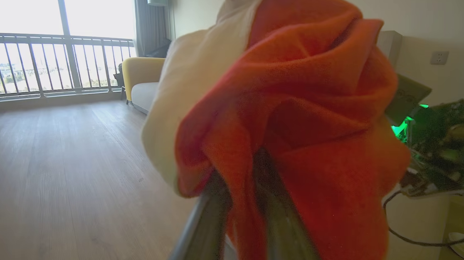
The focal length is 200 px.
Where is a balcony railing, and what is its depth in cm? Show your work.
Position in the image: (38, 64)
Edge pixels: (60, 35), (60, 91)
Size in the image = 91 - 35 = 56 px
True size ~ 73.8 cm
Distance from the camera = focal length * true size / size in the image = 200 * 73.8 / 56 = 263.6 cm
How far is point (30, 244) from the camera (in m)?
0.69
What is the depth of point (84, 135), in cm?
167.0
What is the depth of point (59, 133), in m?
1.69
